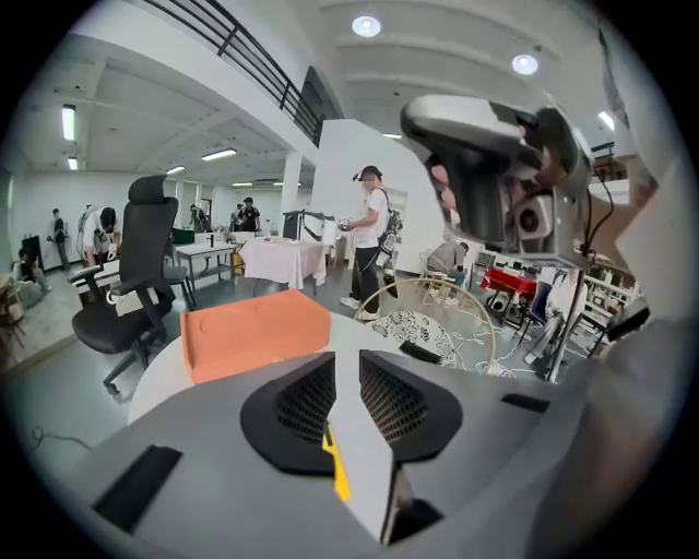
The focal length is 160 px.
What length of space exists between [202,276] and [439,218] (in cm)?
432.2

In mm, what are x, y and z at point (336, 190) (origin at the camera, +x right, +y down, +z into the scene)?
(-237, -1937, 3459)

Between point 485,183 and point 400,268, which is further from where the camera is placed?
point 400,268

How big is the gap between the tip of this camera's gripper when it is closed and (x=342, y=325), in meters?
0.303

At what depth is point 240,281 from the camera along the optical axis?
212.2 centimetres

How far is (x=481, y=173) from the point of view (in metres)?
0.075

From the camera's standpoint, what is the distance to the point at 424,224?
3343 millimetres

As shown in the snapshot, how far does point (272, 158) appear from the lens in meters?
3.227

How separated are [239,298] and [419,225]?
3557mm

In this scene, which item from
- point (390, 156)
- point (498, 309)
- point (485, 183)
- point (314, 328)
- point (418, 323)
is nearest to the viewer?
point (485, 183)

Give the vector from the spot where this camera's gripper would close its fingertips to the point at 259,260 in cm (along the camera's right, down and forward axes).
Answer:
(-81.1, -19.8, 128.3)

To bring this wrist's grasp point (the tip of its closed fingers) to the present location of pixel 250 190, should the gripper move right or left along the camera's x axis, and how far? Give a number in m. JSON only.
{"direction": "left", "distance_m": 3.672}

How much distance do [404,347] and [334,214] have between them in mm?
3463

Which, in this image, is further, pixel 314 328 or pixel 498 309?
pixel 498 309

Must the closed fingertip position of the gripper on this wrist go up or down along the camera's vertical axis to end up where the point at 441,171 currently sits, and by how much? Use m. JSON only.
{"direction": "up", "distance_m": 0.127}

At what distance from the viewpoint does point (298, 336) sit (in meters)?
0.278

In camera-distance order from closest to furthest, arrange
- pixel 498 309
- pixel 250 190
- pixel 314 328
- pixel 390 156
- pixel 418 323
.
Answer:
pixel 314 328
pixel 418 323
pixel 498 309
pixel 390 156
pixel 250 190

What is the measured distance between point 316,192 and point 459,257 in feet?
10.565

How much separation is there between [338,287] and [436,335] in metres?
1.857

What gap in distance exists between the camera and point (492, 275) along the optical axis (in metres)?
2.075

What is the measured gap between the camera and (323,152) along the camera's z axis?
328.7cm

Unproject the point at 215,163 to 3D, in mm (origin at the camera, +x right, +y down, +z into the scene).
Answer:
(-3728, -3208, 3349)

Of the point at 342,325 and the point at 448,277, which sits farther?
the point at 448,277

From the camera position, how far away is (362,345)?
0.346 meters

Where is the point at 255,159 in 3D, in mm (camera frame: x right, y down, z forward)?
(-2446, -3087, 3481)

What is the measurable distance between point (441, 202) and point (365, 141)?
4.225 metres

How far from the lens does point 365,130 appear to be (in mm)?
3018
